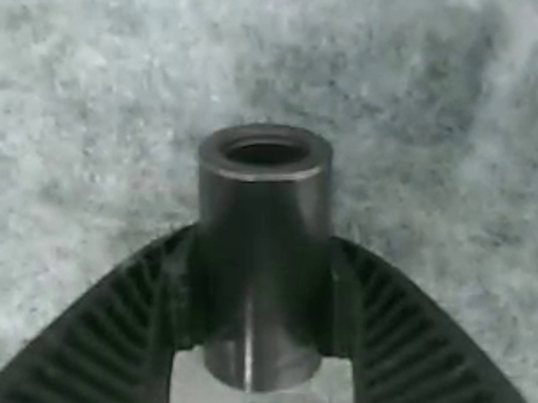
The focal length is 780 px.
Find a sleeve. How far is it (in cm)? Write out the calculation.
Location: (262, 198)
Edge pixels: (265, 124), (265, 391)
Size in pixels = 391 − 124 = 267 px
Actual size ≈ 3.9 cm
Depth = focal length × actual size ÷ size in pixels = 780 × 3.9 ÷ 267 = 11.4 cm
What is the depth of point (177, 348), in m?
0.11
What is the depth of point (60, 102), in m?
0.13
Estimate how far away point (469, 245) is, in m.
0.14
